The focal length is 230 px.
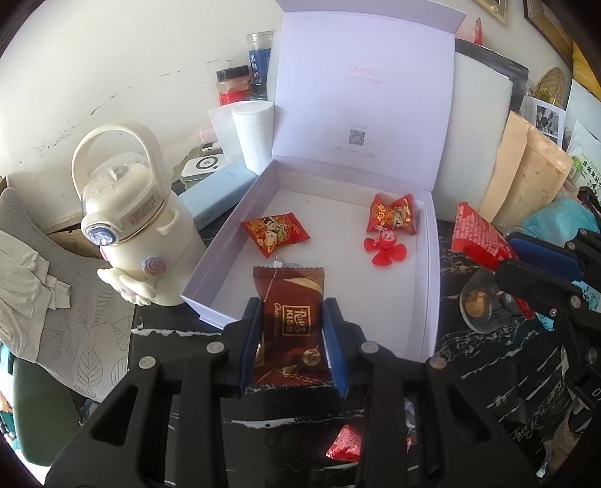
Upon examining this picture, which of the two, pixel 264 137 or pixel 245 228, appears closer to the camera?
pixel 245 228

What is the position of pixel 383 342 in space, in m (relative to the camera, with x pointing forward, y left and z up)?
(0.202, -0.090, -0.101)

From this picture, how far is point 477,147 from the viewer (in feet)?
0.70

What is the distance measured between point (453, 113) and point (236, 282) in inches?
13.05

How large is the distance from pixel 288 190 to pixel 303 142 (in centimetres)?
8.1

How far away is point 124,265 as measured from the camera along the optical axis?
0.15 m

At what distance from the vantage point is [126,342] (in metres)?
0.45

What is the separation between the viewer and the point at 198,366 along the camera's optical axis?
0.204 feet

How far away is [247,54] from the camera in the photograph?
321mm

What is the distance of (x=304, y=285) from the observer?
0.12 metres

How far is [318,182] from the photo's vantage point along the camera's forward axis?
0.31m

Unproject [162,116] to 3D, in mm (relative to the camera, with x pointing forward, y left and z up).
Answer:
(385, 281, 268)

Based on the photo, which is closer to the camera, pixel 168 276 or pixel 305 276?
pixel 305 276

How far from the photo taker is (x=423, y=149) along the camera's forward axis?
23.2 centimetres

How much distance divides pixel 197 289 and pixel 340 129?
0.24 meters

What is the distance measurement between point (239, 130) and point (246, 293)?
0.700 feet

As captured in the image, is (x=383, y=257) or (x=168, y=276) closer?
(x=168, y=276)
